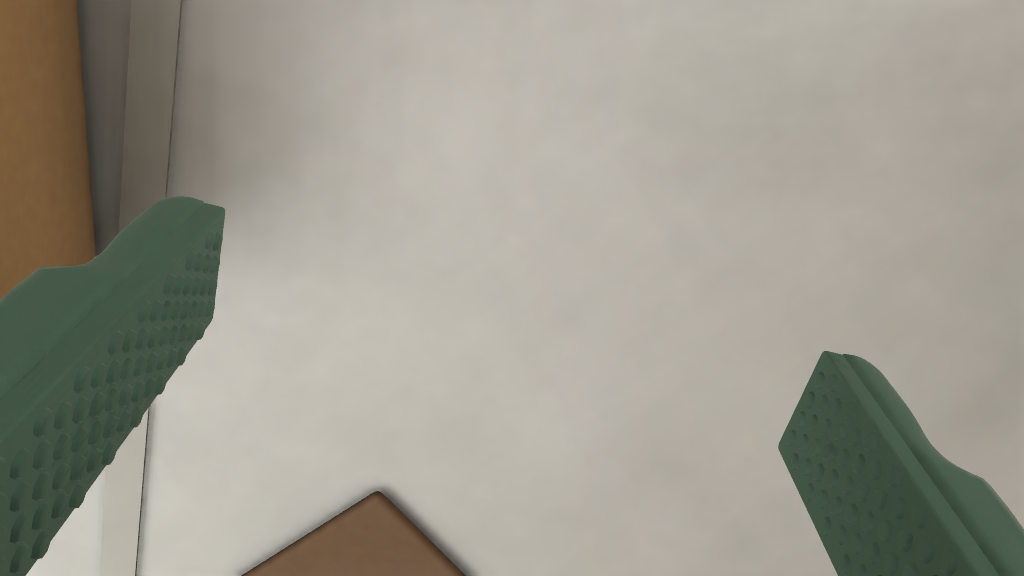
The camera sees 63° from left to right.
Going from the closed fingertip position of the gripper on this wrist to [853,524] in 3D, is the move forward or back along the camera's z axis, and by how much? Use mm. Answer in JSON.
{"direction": "back", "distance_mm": 21}

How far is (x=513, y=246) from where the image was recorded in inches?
11.68

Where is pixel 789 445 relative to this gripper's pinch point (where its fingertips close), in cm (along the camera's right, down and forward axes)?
(4.9, 2.0, 0.5)

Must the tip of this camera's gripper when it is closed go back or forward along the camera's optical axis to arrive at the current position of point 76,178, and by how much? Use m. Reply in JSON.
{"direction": "forward", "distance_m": 0.127}

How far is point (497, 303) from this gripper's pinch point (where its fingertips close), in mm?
161

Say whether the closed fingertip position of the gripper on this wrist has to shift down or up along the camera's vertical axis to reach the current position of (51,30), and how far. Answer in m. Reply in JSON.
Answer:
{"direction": "up", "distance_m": 0.085}

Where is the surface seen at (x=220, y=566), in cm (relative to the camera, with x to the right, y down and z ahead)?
(-12.7, 12.2, 36.2)

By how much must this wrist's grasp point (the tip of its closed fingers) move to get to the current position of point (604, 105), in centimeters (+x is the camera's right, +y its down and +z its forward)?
(2.9, -6.9, 12.9)

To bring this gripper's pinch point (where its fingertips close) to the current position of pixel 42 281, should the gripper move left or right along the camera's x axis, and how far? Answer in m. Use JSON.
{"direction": "left", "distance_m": 0.059}

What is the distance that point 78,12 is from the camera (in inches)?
10.41

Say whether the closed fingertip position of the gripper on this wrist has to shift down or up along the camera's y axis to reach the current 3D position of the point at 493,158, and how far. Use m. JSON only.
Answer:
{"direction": "up", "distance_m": 0.053}

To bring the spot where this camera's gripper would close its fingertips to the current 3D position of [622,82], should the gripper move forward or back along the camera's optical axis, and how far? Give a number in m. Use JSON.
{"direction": "forward", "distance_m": 0.126}

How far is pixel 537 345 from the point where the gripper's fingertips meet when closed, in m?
0.17

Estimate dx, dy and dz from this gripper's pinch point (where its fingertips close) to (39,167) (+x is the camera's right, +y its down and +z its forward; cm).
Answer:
(-14.4, -4.5, 10.4)

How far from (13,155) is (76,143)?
36 millimetres

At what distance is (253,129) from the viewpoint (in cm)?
28.0

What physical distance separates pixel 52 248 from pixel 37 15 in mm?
71

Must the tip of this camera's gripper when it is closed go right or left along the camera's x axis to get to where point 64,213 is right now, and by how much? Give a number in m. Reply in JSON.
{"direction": "left", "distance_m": 0.146}

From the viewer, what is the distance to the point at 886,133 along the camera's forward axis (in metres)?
0.28
